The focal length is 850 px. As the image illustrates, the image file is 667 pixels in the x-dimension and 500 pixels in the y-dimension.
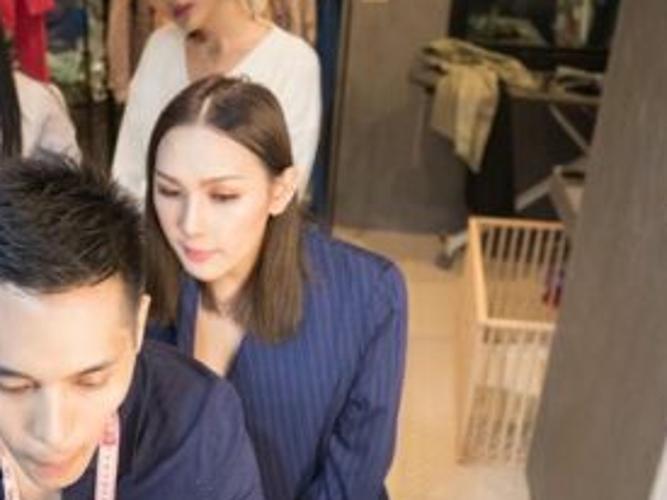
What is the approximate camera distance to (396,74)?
4692 millimetres

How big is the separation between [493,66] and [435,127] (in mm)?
387

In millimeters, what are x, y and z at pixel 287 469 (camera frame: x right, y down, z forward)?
(-77, 345, 1344)

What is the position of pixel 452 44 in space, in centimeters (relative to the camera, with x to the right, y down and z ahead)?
(56, -103, 449)

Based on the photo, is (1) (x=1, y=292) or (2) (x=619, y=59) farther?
(2) (x=619, y=59)

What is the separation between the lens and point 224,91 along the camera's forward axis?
3.91 feet

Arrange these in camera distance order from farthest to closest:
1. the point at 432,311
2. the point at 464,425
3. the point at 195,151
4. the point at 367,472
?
the point at 432,311
the point at 464,425
the point at 367,472
the point at 195,151

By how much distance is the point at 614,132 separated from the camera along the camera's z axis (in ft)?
7.32

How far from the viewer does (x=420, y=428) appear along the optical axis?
3110mm

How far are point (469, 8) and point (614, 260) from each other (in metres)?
2.67

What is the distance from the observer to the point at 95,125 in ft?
14.4

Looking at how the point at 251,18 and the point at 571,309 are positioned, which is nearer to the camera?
the point at 251,18

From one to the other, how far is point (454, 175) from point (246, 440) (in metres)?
3.97

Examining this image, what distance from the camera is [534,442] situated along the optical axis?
2.81 meters

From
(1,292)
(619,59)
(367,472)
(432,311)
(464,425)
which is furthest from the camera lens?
(432,311)

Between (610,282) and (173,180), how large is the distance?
135 centimetres

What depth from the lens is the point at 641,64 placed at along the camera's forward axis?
207 cm

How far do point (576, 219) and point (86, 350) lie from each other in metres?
2.14

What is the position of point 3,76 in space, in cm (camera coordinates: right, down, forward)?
(-69, -37, 170)

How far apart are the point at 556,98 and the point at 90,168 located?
3435 millimetres

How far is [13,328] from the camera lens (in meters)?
0.76

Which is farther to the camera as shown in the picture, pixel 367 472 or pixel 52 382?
pixel 367 472

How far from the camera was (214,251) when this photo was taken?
119 centimetres
